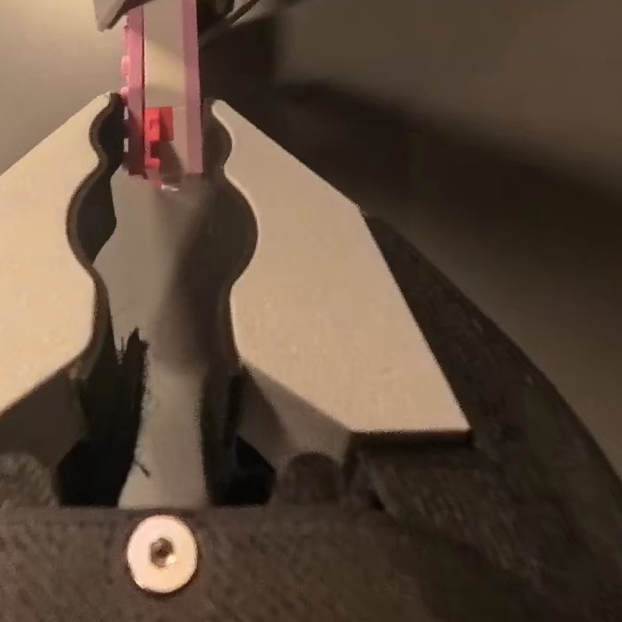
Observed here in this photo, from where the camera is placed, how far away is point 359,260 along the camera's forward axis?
0.092 m

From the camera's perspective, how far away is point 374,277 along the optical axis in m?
0.090

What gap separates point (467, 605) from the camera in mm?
60

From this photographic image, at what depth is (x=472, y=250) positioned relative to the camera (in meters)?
0.138

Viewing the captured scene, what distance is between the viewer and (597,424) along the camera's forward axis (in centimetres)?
13.6

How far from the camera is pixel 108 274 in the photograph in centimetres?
14.8

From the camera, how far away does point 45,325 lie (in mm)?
73

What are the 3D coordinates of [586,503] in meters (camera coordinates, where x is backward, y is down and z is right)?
(-0.073, 0.017, 0.025)

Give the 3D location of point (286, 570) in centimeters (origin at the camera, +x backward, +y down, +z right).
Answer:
(-5.7, 2.1, -0.3)

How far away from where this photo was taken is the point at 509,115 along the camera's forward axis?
13.8 centimetres

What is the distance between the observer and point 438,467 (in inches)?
2.84

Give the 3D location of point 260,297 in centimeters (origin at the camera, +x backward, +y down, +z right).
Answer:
(-8.3, -0.3, -0.8)
